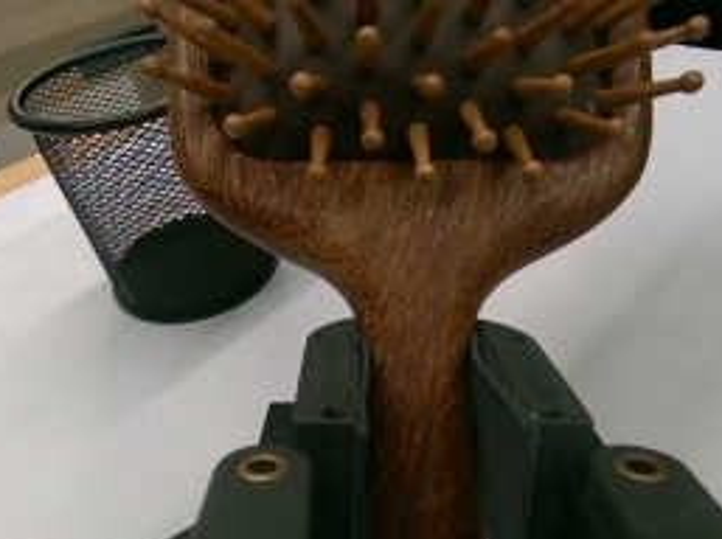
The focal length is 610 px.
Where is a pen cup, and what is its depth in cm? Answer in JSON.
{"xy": [186, 270], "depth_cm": 26.1}
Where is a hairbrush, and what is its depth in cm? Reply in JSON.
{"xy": [414, 133], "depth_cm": 8.0}
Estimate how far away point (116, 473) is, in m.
0.219
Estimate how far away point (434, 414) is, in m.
0.083
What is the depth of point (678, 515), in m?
0.060
